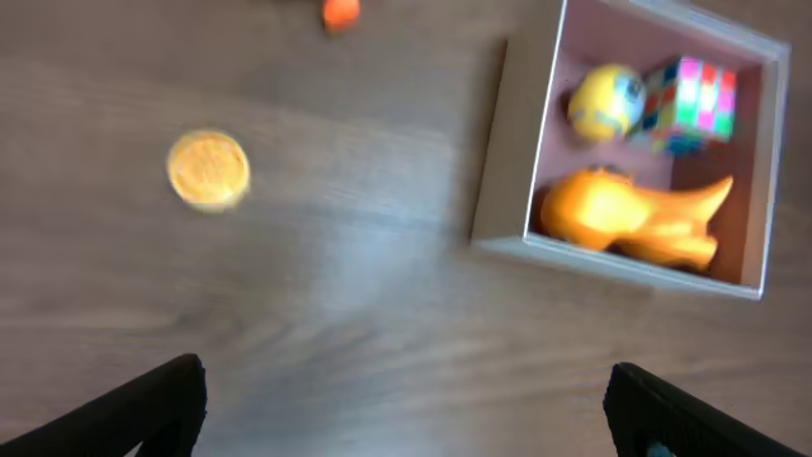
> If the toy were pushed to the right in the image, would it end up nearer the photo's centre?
no
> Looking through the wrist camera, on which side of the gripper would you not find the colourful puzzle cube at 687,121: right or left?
left
